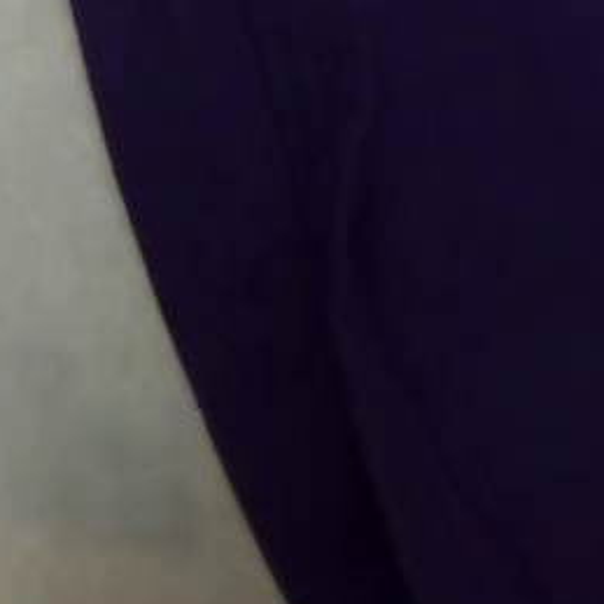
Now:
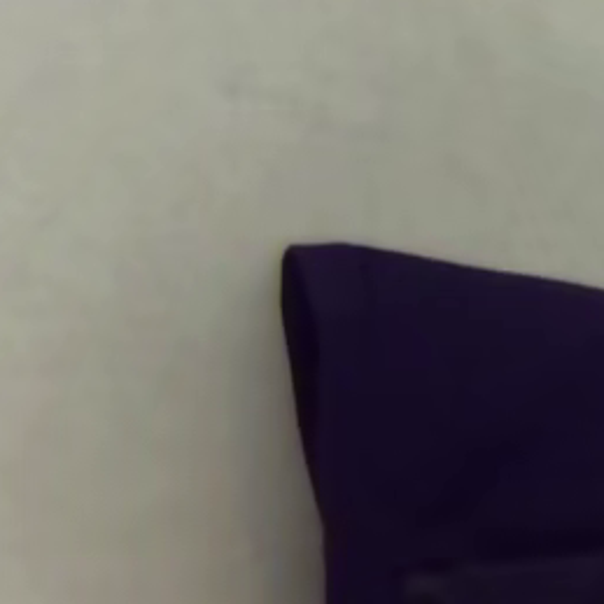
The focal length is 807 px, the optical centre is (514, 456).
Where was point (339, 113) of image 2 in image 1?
out of view
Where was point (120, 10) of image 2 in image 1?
out of view
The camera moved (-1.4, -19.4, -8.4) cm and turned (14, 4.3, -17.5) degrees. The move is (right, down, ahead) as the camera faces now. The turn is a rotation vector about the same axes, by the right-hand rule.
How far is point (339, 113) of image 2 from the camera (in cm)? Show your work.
Match in image 1: out of view, so can't triangulate
Depth by eye: about 23.3 cm
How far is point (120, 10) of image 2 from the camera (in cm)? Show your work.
Match in image 1: out of view, so can't triangulate
Depth by eye: about 19.9 cm
